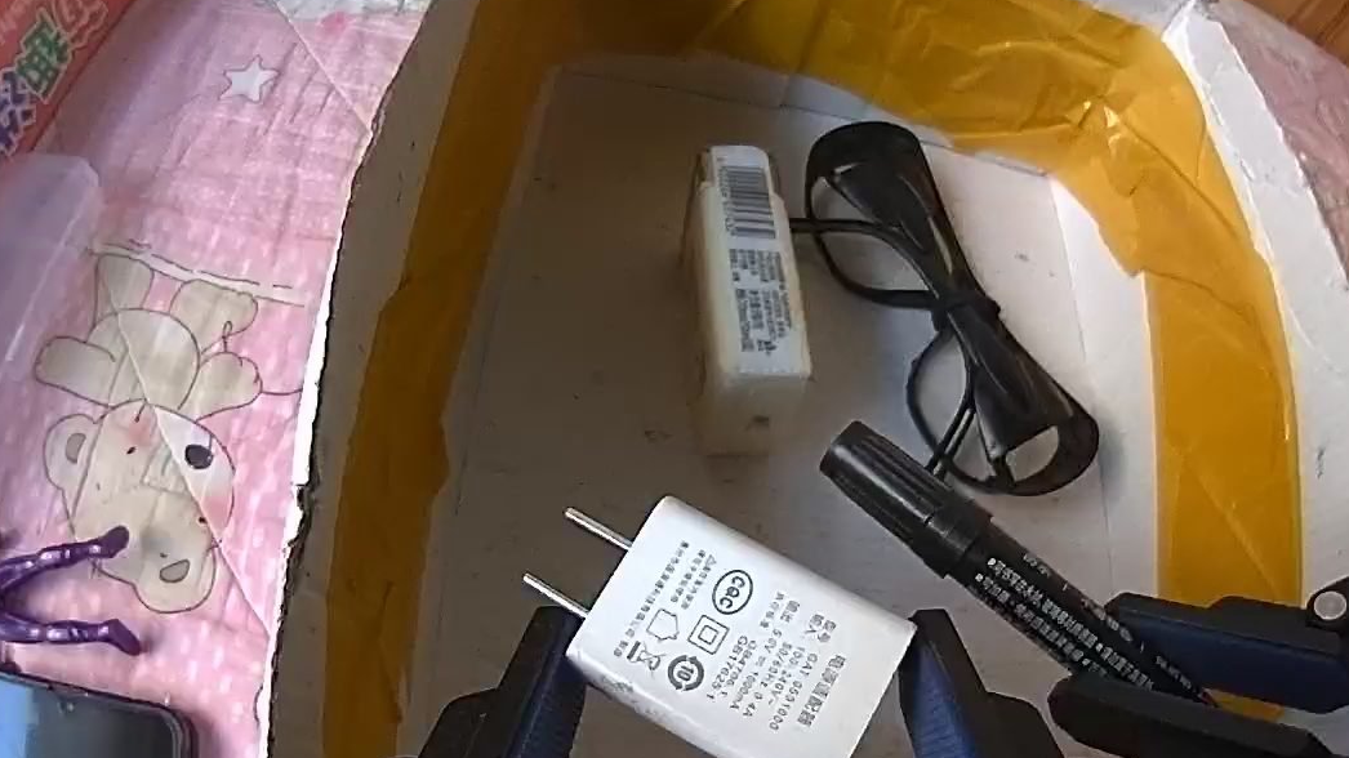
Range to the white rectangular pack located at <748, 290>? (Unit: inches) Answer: 7.8 in.
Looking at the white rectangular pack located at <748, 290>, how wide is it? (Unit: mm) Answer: 27 mm.
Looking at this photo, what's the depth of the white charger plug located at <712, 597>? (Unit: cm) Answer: 10.7 cm.
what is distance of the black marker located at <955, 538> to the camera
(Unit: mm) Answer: 142 mm.
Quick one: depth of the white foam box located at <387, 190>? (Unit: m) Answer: 0.134 m.
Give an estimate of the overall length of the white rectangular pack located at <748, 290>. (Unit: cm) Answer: 8.8 cm.
